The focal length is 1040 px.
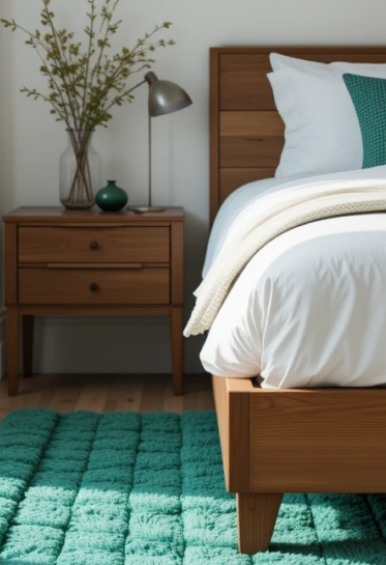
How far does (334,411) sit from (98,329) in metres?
2.03

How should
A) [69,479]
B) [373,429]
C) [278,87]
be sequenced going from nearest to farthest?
[373,429], [69,479], [278,87]

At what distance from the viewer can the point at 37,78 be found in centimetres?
372

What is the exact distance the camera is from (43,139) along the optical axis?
12.3ft

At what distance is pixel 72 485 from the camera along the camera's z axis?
238cm

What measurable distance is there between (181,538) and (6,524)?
1.16ft

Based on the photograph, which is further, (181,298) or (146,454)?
(181,298)

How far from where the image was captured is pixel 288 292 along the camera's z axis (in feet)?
6.16

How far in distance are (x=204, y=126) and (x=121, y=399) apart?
1.04 m

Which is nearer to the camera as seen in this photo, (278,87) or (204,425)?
(204,425)

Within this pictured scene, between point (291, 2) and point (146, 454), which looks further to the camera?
point (291, 2)

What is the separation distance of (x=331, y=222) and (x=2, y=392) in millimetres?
1681

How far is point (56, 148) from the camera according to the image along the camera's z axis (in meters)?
3.77

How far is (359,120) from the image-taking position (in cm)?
323

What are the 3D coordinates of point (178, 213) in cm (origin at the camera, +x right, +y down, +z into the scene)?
(-5, -23, 348)

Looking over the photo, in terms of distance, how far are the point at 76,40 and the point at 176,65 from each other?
366 millimetres

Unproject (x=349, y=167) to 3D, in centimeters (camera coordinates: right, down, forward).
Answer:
(50, -36, 333)

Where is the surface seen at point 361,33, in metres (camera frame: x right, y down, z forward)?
(0.59, -0.88, 3.71)

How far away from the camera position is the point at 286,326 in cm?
187

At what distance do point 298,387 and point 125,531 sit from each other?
491 mm

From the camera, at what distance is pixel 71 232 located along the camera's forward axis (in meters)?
3.34

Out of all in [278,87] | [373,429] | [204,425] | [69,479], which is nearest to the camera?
[373,429]

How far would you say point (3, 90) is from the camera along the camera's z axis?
3720mm
